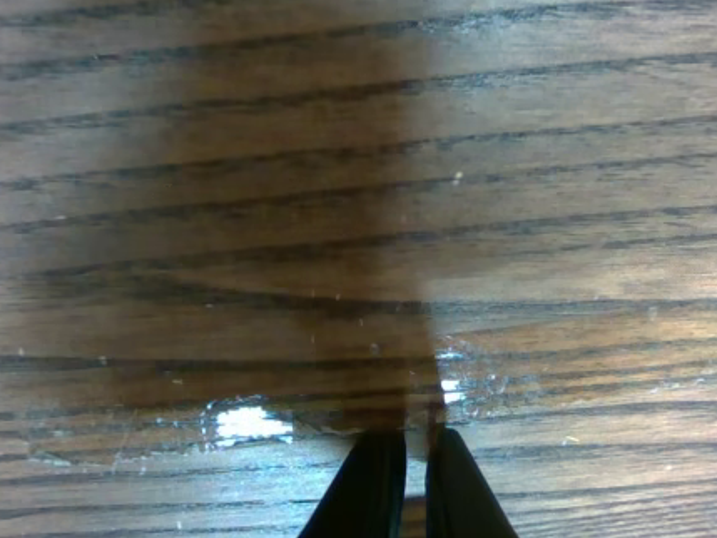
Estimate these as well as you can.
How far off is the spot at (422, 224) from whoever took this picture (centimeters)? 8.5
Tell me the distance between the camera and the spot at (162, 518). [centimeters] 10.1
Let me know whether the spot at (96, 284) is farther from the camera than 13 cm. nope
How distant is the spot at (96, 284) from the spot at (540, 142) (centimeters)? 7.1
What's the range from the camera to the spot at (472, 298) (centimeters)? 9.0
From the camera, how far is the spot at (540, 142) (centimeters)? 8.1
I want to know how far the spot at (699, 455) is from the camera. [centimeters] 10.5
